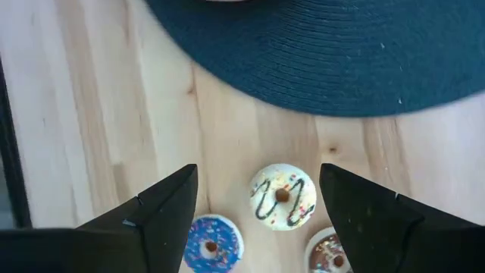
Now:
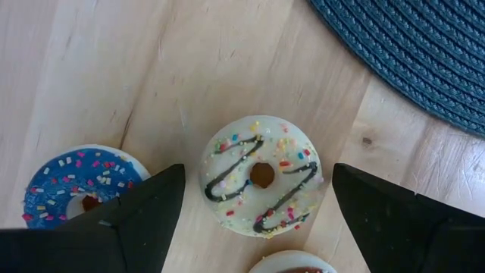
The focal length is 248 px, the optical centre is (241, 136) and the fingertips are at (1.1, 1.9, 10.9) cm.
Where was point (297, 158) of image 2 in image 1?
[290, 181]
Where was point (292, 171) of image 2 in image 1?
[291, 188]
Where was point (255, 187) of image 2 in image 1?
[281, 203]
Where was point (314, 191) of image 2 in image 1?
[308, 192]
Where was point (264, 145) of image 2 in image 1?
[271, 182]
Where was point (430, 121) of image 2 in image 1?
[364, 120]
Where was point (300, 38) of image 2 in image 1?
[268, 116]
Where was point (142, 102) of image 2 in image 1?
[210, 185]
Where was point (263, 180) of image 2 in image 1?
[283, 198]
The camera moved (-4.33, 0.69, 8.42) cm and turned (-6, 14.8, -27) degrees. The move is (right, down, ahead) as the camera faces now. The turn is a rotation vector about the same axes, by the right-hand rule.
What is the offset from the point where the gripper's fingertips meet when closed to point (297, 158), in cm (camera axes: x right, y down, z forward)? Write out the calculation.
Match in image 1: (290, 181)
Lens distortion: small
Corrected for the turn = (290, 181) rotated by (6, -14.8, 27) degrees = (208, 157)
Disparity in x = 208 - 297 = -89 px
Pixels from centre = 208 - 241 = -33 px
Depth = (focal length * move right - pixels from centre * move ahead) / disparity = (248 * (-4.33) - (-33) * 8.42) / (-89) = (-1073.84 - (-277.86)) / (-89) = -795.98 / (-89) = 8.9 cm
Right of the camera = (x - centre x) * depth / focal length = (297 - 241) * 8.9 / 248 = 2.0 cm
Down from the camera = (y - centre y) * depth / focal length = (158 - 136) * 8.9 / 248 = 0.8 cm
Offset = (right, down, depth) - fingertips = (2.0, 0.8, 8.9) - (1.1, 1.9, 10.9) = (0.9, -1.1, -2.0) cm
Is that point where the fingertips would close? maybe
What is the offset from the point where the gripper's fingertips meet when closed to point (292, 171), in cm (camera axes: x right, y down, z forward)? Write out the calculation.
Match in image 1: (291, 188)
Lens distortion: small
Corrected for the turn = (291, 188) rotated by (6, -14.8, 27) degrees = (206, 164)
Disparity in x = 206 - 292 = -86 px
Pixels from centre = 206 - 241 = -35 px
Depth = (focal length * move right - pixels from centre * move ahead) / disparity = (248 * (-4.33) - (-35) * 8.42) / (-86) = (-1073.84 - (-294.7)) / (-86) = -779.14 / (-86) = 9.1 cm
Right of the camera = (x - centre x) * depth / focal length = (292 - 241) * 9.1 / 248 = 1.9 cm
Down from the camera = (y - centre y) * depth / focal length = (171 - 136) * 9.1 / 248 = 1.3 cm
Offset = (right, down, depth) - fingertips = (1.9, 1.3, 9.1) - (1.1, 1.9, 10.9) = (0.8, -0.6, -1.8) cm
Is that point where the fingertips would close? maybe
